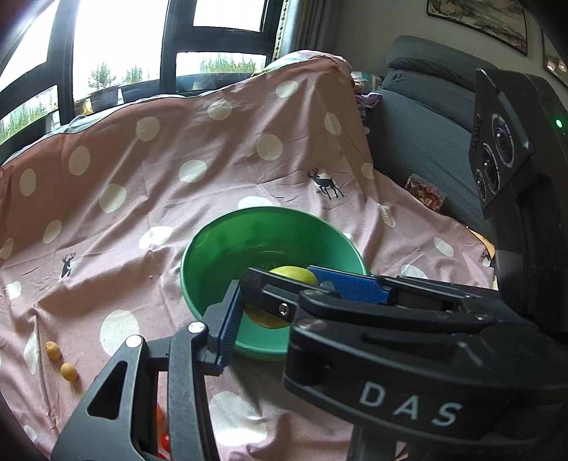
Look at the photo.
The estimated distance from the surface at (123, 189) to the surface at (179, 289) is 11.9 inches.
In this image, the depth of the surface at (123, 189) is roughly 14.5 inches.
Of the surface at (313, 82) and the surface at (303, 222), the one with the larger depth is the surface at (313, 82).
